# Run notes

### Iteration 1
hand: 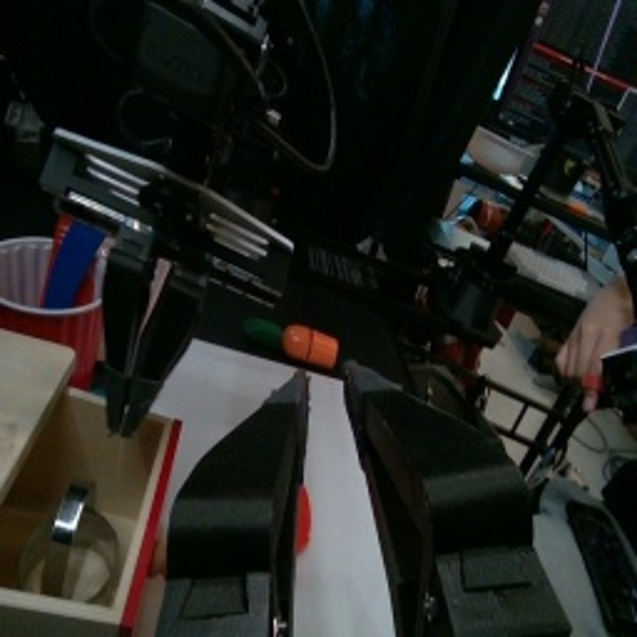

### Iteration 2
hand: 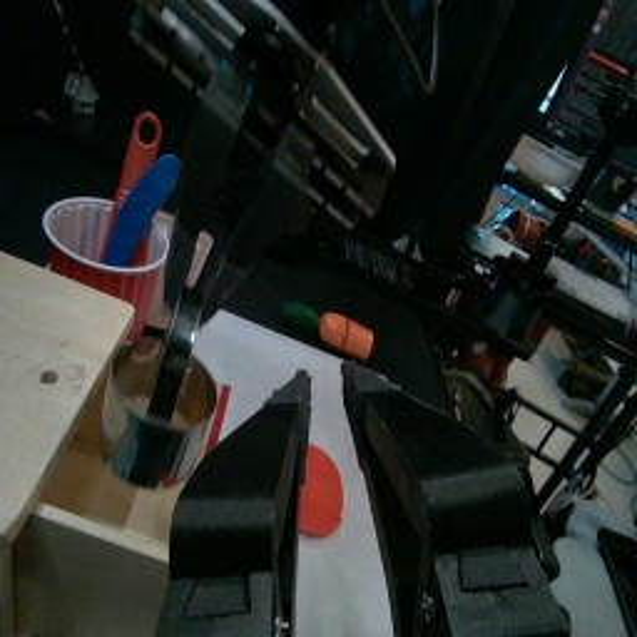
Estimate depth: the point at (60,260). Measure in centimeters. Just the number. 27.1
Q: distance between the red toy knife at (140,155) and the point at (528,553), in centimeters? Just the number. 34.7
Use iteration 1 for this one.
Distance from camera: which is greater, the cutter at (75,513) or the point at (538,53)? point at (538,53)
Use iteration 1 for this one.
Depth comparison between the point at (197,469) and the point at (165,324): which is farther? point at (165,324)
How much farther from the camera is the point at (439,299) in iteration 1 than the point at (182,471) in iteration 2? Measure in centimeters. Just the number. 56.2
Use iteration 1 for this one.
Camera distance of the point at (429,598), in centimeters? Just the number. 7.5
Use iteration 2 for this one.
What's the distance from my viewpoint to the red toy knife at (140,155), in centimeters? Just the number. 32.6
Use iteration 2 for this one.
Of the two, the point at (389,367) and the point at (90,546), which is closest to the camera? point at (90,546)
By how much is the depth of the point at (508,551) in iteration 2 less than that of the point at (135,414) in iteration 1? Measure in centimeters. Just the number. 14.5
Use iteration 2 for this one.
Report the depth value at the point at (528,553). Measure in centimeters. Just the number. 7.1
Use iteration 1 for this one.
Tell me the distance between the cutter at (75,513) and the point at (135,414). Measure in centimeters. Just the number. 4.9
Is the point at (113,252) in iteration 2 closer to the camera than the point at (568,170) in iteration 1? Yes.
